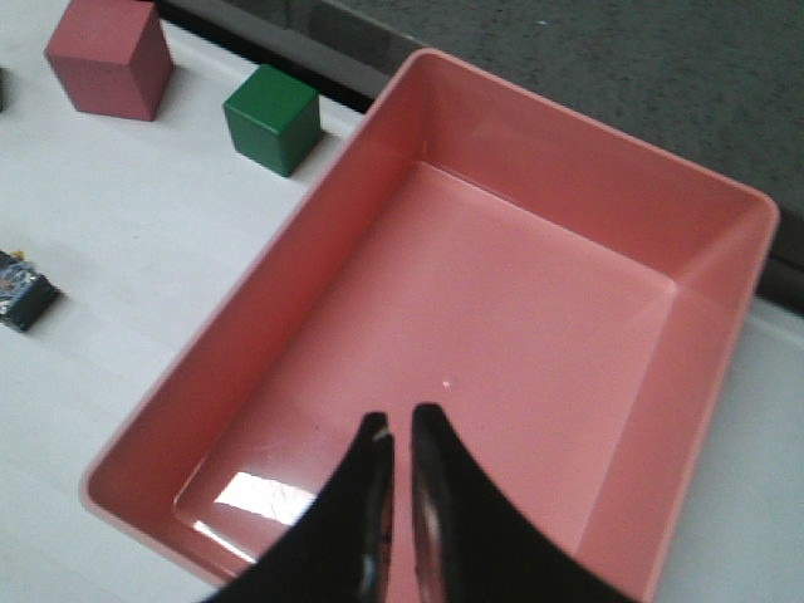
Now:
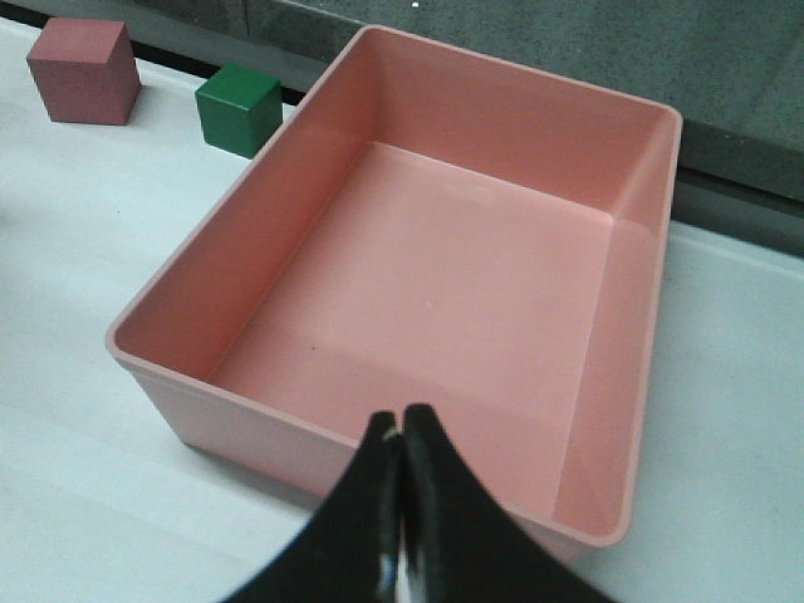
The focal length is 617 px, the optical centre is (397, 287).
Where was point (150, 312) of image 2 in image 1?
[135, 440]
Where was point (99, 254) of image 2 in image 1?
[113, 288]
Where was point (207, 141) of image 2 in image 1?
[237, 149]
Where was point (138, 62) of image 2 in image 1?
[172, 32]
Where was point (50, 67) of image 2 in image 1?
[69, 63]
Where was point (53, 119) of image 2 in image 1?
[74, 108]
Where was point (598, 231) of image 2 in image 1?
[657, 298]
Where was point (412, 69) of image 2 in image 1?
[468, 102]
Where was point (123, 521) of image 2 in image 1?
out of view
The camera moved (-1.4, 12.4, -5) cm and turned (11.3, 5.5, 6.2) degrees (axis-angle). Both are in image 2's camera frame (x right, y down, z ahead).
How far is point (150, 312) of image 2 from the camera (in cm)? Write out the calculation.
Same point in image 1: (135, 440)
Lens distortion: small
Corrected for the turn = (135, 440) rotated by (-11.3, -5.5, -6.2) degrees = (65, 625)
Disparity in y = 625 − 312 = 313 px
Pixels from centre = 625 − 287 = 338 px
Depth = (focal length × move down − pixels from centre × move ahead) ÷ disparity = (617 × 12.4 − 338 × (-5)) ÷ 313 = (7650.8 − (-1690)) ÷ 313 = 9340.8 ÷ 313 = 29.8 cm
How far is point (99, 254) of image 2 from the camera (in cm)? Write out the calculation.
Same point in image 1: (113, 288)
Lens distortion: small
Corrected for the turn = (113, 288) rotated by (-11.3, -5.5, -6.2) degrees = (38, 451)
Disparity in y = 451 − 254 = 197 px
Pixels from centre = 451 − 287 = 164 px
Depth = (focal length × move down − pixels from centre × move ahead) ÷ disparity = (617 × 12.4 − 164 × (-5)) ÷ 197 = (7650.8 − (-820)) ÷ 197 = 8470.8 ÷ 197 = 43.0 cm
